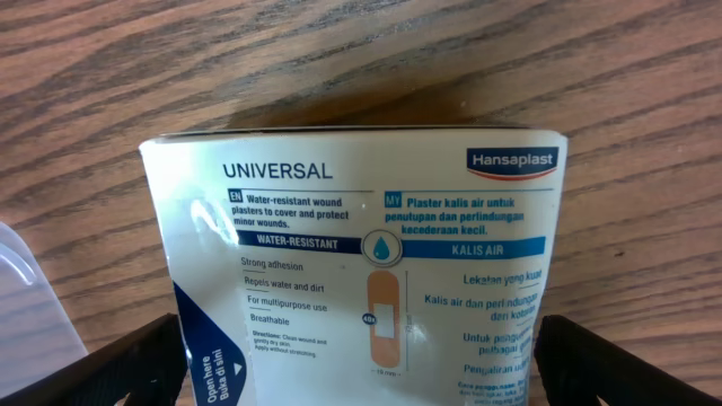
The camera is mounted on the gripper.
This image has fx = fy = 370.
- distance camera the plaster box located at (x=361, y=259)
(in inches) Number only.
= 2.8
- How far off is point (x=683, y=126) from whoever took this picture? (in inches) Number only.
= 3.9
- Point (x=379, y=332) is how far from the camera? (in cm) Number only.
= 7.7
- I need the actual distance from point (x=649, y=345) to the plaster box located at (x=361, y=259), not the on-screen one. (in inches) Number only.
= 4.4
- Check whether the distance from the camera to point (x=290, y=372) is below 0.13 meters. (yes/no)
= Yes.
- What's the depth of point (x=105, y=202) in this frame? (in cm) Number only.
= 11.4
